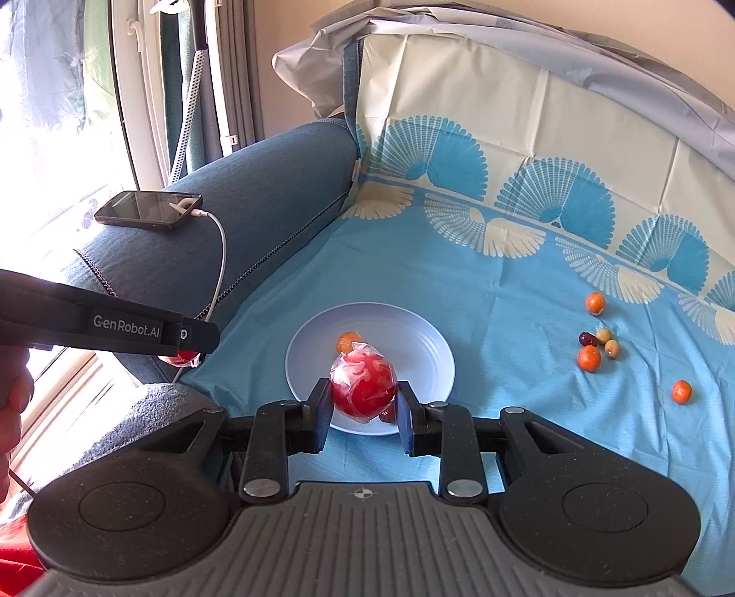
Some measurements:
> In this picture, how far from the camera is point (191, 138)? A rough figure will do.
roughly 78 centimetres
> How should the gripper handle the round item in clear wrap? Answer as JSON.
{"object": "round item in clear wrap", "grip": "gentle, from both sides", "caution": "avoid squeezing hard or tearing the wrap"}
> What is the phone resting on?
The blue sofa armrest
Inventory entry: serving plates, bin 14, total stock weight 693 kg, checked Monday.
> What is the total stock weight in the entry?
693 kg
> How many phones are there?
One
